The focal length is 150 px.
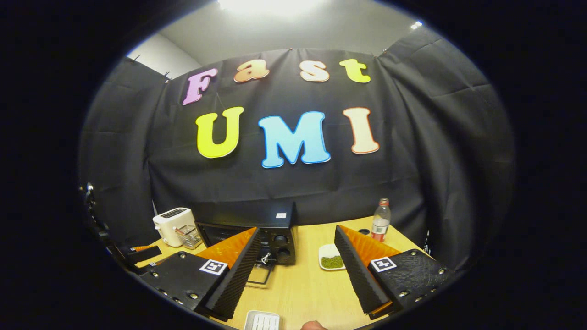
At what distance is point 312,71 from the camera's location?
2.368 feet

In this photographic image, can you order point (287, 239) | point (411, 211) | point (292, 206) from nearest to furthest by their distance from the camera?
point (287, 239) → point (292, 206) → point (411, 211)

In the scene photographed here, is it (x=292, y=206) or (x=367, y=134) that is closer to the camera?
(x=292, y=206)

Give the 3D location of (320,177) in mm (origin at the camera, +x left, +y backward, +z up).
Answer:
(-122, -686, -50)

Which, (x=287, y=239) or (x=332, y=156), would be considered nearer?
(x=287, y=239)

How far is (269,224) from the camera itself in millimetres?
351

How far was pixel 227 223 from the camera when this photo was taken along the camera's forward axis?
0.351 m

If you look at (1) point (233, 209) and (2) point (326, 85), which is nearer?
(1) point (233, 209)

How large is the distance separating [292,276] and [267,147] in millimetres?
613

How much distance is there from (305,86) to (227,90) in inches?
18.82

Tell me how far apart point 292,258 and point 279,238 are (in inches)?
4.23

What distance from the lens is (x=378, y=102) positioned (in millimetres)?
700

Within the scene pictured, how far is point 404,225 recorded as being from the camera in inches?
24.59

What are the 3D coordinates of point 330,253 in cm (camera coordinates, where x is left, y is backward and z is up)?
(-11.3, -38.9, -30.7)

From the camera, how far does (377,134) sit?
2.265 feet

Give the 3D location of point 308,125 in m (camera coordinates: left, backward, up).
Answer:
(-0.069, -0.698, 0.241)

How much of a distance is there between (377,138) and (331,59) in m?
0.700

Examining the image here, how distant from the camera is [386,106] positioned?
2.290 ft

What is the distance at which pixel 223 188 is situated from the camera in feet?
2.285

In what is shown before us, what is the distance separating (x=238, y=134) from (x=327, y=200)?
1.914 ft

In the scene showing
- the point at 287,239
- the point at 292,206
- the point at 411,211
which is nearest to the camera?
the point at 287,239

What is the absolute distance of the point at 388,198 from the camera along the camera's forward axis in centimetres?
66.5

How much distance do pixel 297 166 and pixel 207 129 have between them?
0.570 metres
